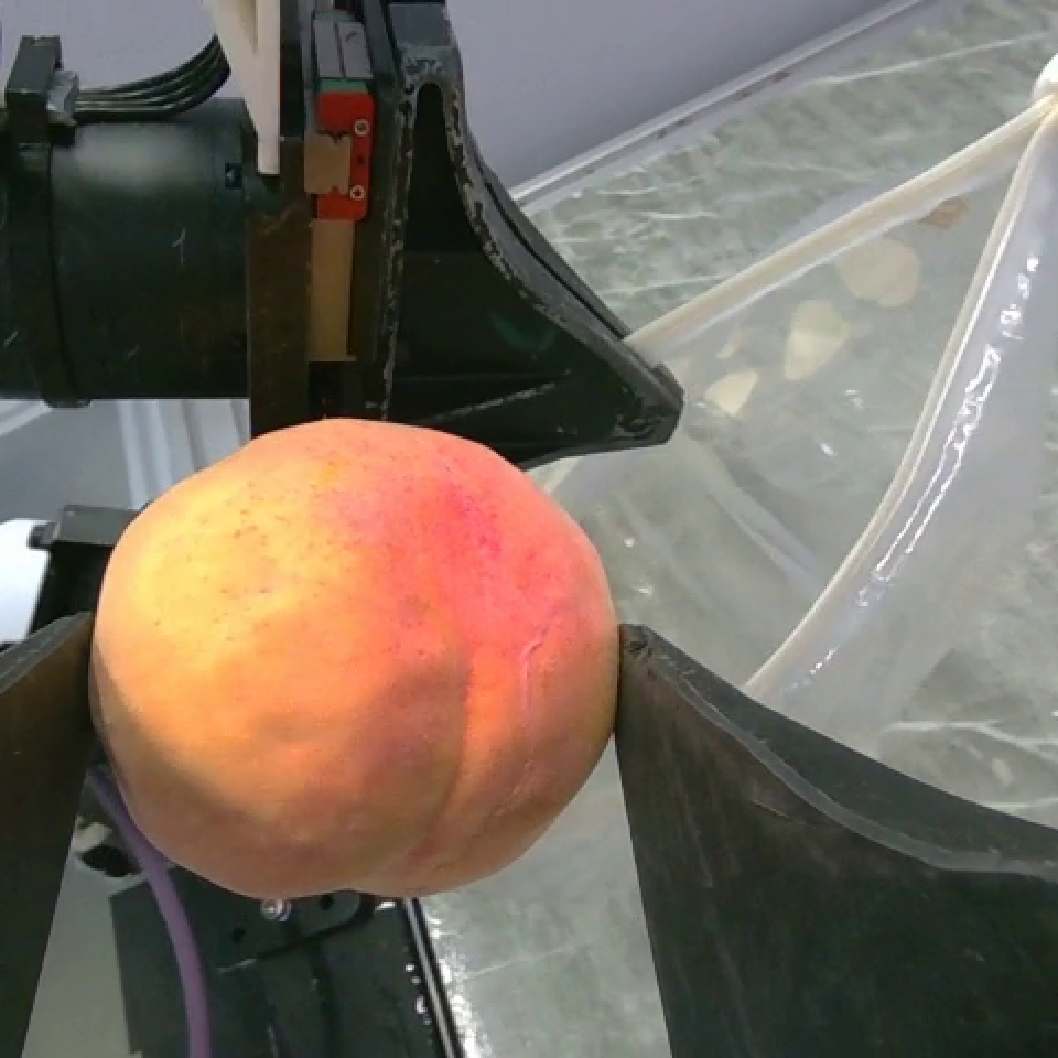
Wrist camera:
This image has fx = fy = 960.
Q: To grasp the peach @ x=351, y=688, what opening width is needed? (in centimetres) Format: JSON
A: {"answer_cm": 7.0}
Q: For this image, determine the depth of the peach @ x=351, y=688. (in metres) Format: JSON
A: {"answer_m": 0.114}
